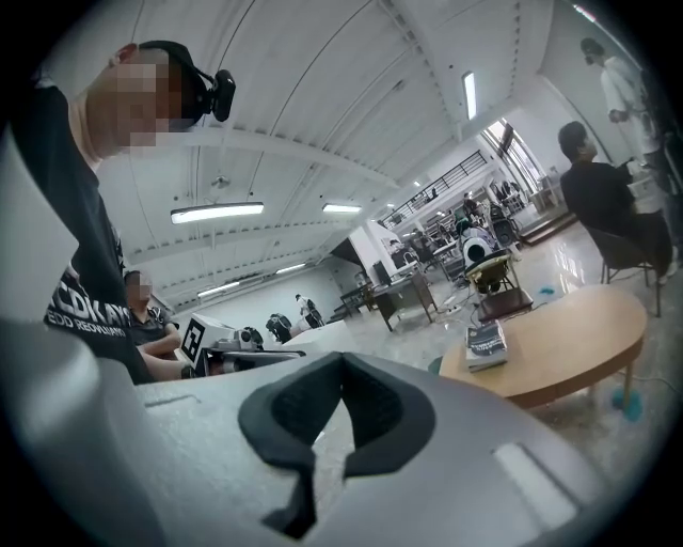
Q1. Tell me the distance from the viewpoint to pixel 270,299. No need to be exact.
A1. 15 feet

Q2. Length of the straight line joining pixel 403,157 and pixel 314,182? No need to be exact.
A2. 7 feet

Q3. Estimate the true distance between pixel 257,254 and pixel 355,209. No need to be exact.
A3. 9 feet

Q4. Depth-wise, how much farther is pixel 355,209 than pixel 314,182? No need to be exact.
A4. 4 feet

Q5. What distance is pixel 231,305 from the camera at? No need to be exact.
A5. 14 feet

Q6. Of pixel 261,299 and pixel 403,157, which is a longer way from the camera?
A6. Pixel 261,299

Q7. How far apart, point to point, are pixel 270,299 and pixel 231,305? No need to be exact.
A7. 4 feet

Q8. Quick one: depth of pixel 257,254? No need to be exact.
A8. 13 feet

